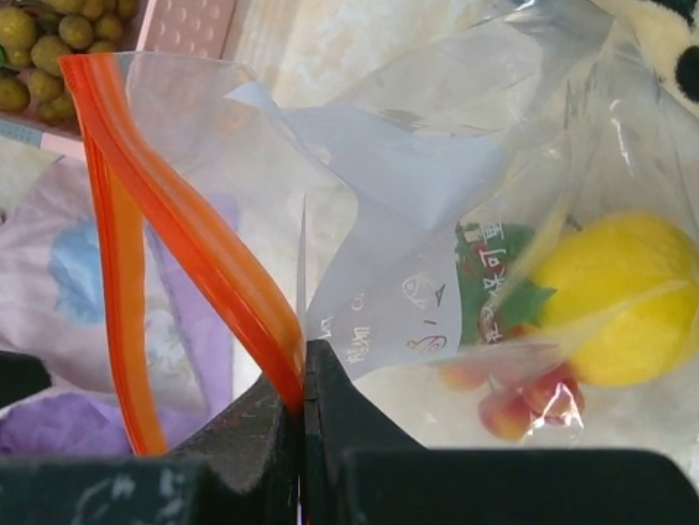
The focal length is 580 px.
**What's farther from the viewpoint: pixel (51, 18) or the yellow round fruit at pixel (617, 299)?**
Pixel (51, 18)

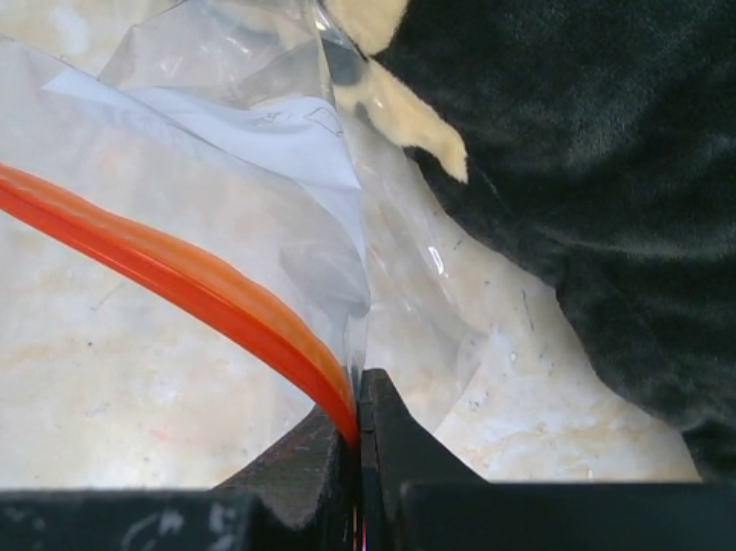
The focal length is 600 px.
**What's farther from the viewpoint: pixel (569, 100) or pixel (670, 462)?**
Pixel (670, 462)

